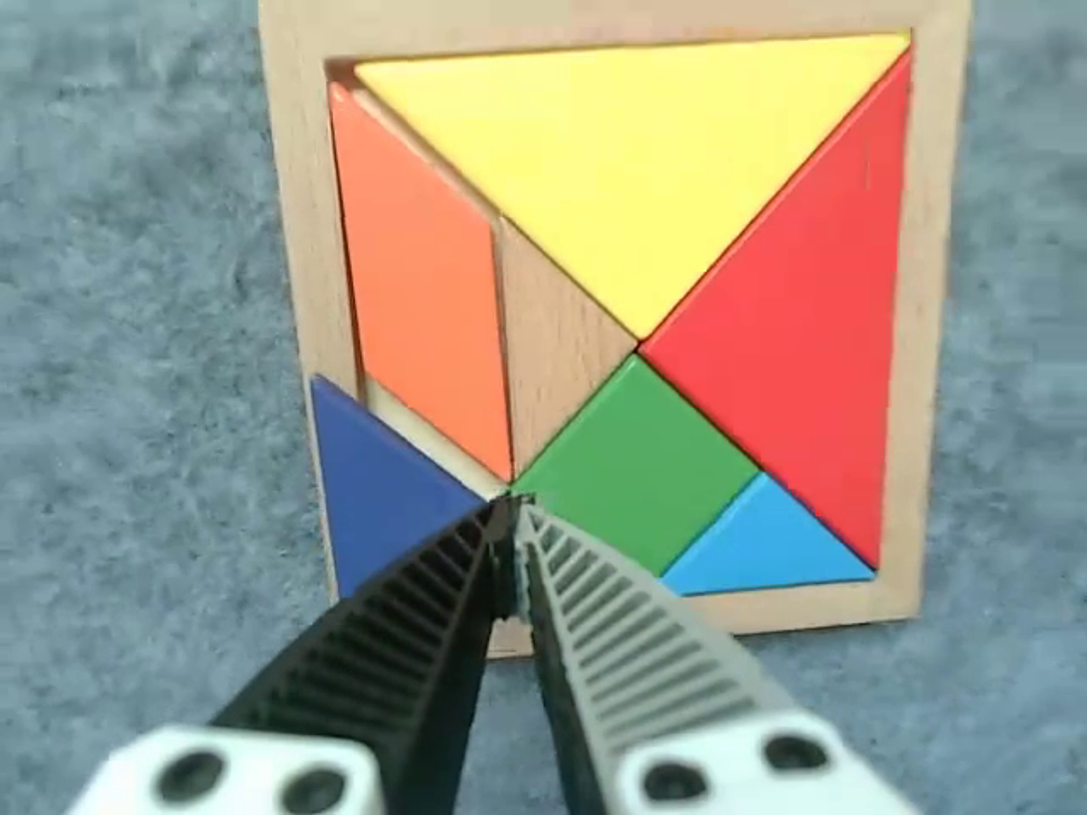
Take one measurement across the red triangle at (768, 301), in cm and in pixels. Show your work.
Real size ≈ 3.9 cm
Edges: (688, 296), (892, 309)
Size in the image = √((892 − 688)² + (309 − 296)²) = 204 px
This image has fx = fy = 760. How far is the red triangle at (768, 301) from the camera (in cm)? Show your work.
Depth = focal length × real size / size in the image = 760 × 3.9 / 204 = 14.5 cm
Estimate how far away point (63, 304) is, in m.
0.14
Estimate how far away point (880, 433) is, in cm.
15.0
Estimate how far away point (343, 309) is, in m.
0.14
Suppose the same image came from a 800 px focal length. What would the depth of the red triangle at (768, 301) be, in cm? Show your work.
Depth = focal length × real size / size in the image = 800 × 3.9 / 204 = 15.3 cm
